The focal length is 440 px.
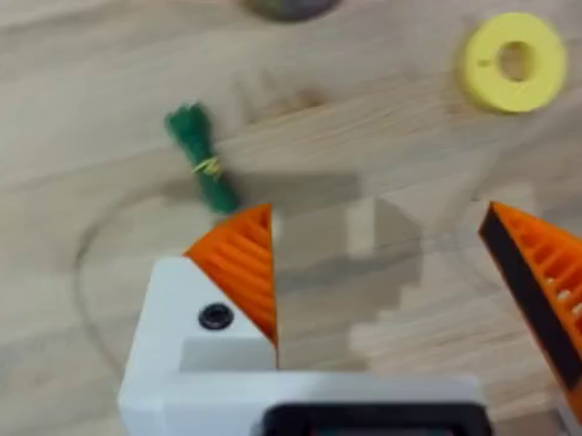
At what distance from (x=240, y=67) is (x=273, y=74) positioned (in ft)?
0.105

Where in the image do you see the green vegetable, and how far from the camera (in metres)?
[201, 173], 0.386 metres

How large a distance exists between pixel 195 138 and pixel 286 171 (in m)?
0.088

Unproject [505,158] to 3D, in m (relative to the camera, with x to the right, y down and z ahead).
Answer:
(0.204, -0.057, 0.431)

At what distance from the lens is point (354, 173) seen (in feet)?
1.370

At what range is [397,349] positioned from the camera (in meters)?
0.404

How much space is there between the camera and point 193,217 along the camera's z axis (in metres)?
0.400

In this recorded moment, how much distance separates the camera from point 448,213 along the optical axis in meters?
0.421

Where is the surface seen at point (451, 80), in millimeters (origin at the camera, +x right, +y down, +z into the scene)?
(155, -133, 436)

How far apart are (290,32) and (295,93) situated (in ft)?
0.202

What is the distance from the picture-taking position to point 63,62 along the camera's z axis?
16.06 inches

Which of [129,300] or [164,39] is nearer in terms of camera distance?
[129,300]

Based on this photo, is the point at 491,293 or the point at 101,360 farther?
the point at 491,293

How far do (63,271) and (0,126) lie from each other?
0.484ft

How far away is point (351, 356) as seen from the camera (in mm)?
400

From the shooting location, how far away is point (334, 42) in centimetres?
43.1

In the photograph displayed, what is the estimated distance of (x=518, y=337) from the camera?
41.4 centimetres
